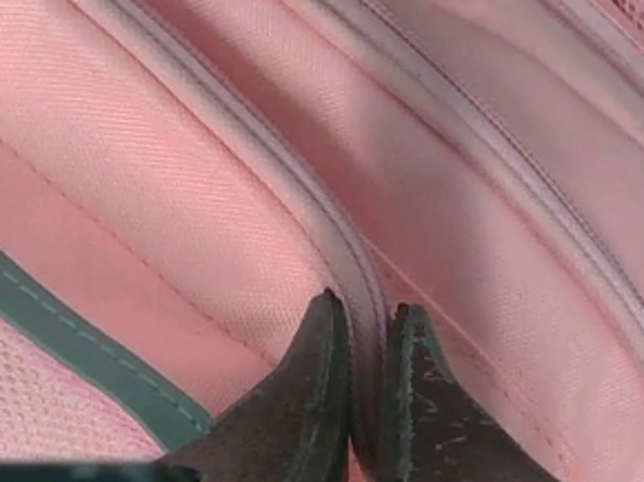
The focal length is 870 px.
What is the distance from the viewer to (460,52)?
171 millimetres

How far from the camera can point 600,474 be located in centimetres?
15.7

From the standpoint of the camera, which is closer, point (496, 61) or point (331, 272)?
point (331, 272)

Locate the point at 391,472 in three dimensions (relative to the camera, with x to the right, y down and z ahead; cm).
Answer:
(0.7, 2.1, 7.9)

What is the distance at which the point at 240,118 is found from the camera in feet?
0.465

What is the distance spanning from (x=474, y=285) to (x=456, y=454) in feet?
0.232

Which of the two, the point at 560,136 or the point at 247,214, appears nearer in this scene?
the point at 247,214

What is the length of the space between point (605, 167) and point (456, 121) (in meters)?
0.039

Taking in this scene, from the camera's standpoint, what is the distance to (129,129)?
0.143m

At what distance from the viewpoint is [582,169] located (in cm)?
16.8

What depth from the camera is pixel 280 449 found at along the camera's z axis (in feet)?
0.280

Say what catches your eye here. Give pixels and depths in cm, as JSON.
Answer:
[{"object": "zip track", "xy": [445, 101], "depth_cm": 15.2}]

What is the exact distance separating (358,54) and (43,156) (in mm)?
55

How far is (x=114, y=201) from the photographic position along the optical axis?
0.479 ft

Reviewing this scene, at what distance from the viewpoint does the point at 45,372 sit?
0.141 metres

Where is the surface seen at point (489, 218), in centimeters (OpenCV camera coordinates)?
(3.0, -0.4, 15.2)

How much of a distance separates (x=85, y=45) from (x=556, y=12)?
10.0 centimetres

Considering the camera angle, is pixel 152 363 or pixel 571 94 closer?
pixel 152 363
